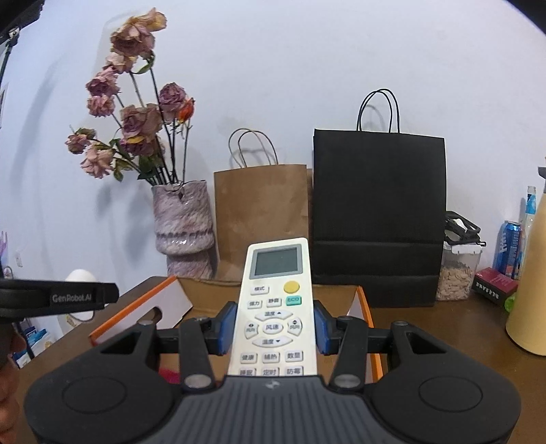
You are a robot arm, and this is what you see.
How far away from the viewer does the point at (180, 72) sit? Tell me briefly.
In camera coordinates, the point at (180, 72) has a depth of 51.4 cm.
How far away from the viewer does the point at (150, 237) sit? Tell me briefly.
In camera coordinates, the point at (150, 237) has a depth of 65.2 cm.
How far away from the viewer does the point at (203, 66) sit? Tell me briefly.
In camera coordinates, the point at (203, 66) has a depth of 50.2 cm.
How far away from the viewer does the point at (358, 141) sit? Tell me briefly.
In camera coordinates, the point at (358, 141) has a depth of 40.2 cm.
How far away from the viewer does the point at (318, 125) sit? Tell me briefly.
In camera coordinates, the point at (318, 125) has a depth of 49.9 cm.
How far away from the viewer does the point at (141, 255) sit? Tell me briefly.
In camera coordinates, the point at (141, 255) has a depth of 67.6 cm.
